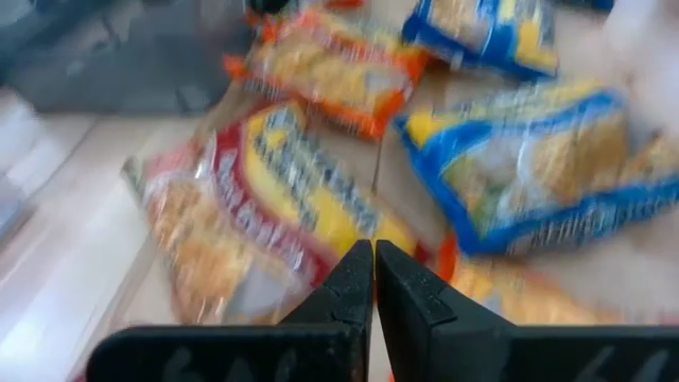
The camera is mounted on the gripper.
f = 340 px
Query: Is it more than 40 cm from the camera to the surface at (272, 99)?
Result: No.
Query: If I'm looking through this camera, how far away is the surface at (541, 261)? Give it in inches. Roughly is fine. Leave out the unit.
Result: 7
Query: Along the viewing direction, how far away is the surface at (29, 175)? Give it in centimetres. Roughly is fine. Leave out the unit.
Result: 24
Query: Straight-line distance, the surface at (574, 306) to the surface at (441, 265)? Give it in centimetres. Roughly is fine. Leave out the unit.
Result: 5
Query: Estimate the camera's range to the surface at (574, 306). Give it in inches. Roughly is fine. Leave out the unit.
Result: 5
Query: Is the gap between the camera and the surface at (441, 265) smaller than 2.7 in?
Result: No.
